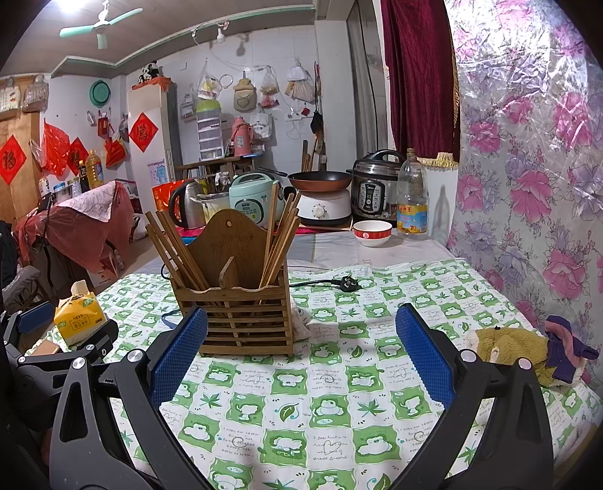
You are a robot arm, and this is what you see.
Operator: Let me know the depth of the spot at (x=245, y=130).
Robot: 1.875 m
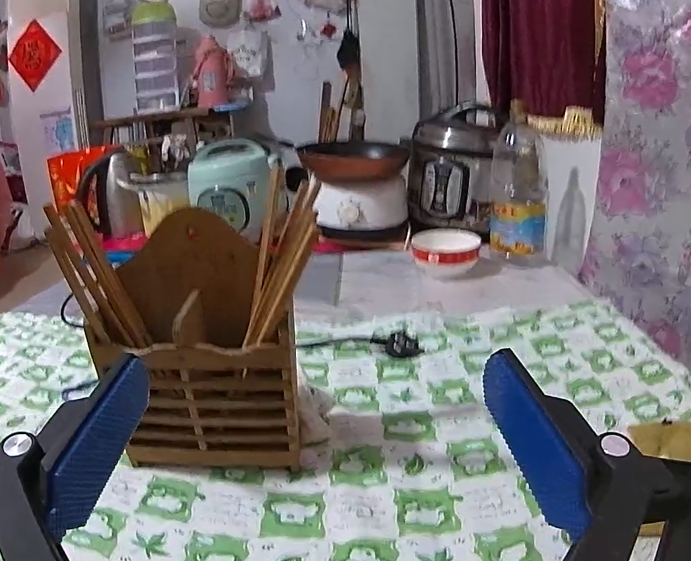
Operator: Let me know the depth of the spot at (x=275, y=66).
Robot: 2.153 m
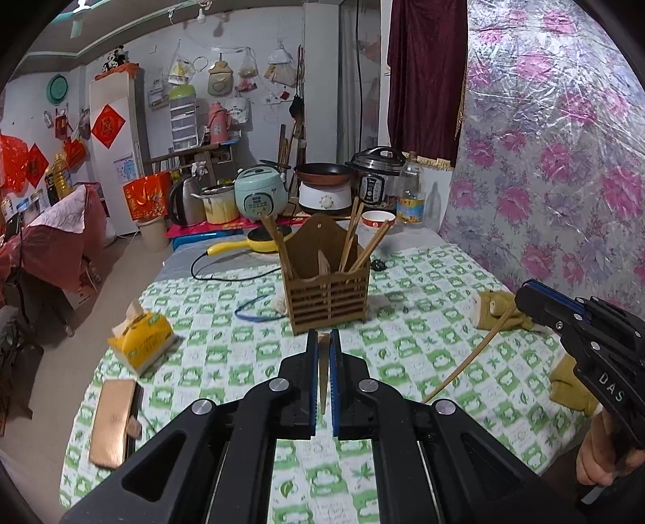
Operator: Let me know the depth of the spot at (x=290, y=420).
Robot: 0.068 m
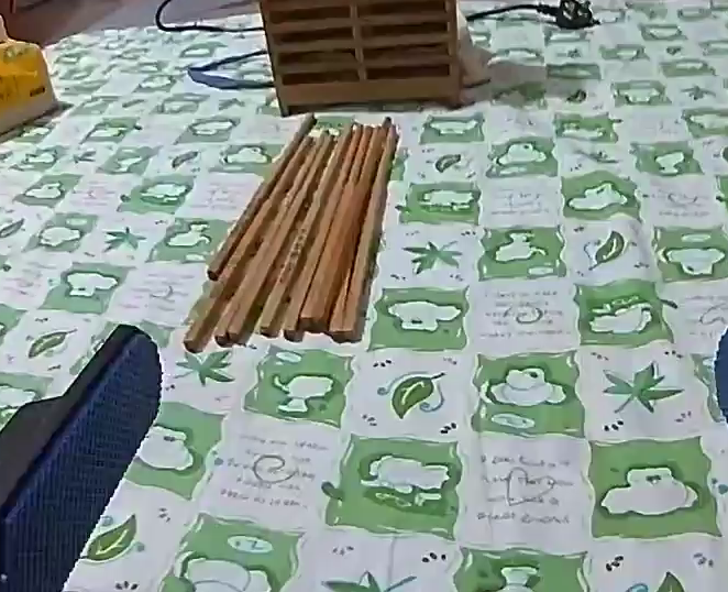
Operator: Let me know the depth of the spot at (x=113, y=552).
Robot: 0.226 m
